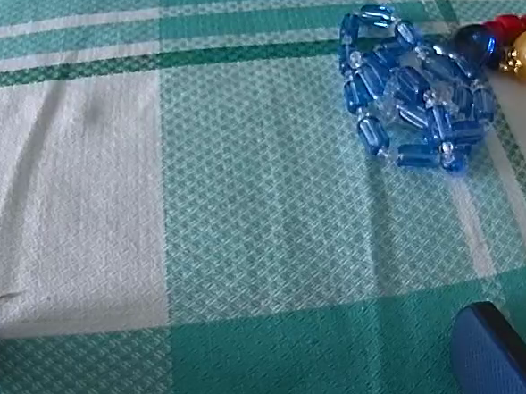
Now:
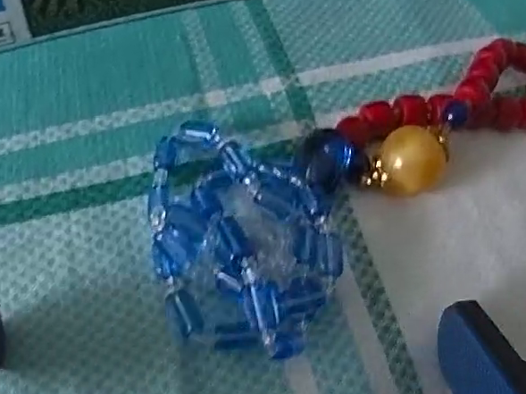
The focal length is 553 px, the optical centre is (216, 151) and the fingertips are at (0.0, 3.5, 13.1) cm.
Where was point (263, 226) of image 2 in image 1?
[432, 80]
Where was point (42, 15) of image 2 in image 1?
out of view
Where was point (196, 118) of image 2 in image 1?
[369, 7]
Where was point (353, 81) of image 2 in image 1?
[486, 4]
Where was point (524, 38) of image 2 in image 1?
out of view
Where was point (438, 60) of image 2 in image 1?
out of view
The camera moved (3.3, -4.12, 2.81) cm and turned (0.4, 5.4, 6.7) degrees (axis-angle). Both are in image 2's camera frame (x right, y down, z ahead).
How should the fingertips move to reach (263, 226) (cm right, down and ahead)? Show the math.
Same point in image 1: (432, 80)
Lens distortion: noticeable, but triangulation still works here
Without the rotation = (432, 80) rotated by (-0.4, -5.4, -6.7) degrees = (365, 65)
Disparity in y = 65 - 226 = -161 px
Pixels from centre = 65 - 151 = -86 px
Depth = (focal length * move down - pixels from centre * move ahead) / disparity = (553 * (-4.12) - (-86) * 2.81) / (-161) = (-2278.36 - (-241.66)) / (-161) = -2036.7 / (-161) = 12.7 cm
Right of the camera = (x - centre x) * depth / focal length = (263 - 216) * 12.7 / 553 = 1.1 cm
Down from the camera = (y - centre y) * depth / focal length = (226 - 151) * 12.7 / 553 = 1.7 cm
From the fingertips = (right, down, depth) - fingertips = (1.1, 1.7, 12.7) - (0.0, 3.5, 13.1) = (1.1, -1.8, -0.4) cm
Is that point where the fingertips would close? maybe
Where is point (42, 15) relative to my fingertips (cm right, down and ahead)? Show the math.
Same point in image 1: out of view, so can't triangulate
Depth ≈ 16.0 cm
Right of the camera ≈ -5.3 cm
Down from the camera ≈ -4.1 cm
From the fingertips = (right, down, depth) - fingertips = (-5.3, -4.1, 16.0) - (0.0, 3.5, 13.1) = (-5.3, -7.6, 2.9) cm
Is that point where the fingertips would close? no
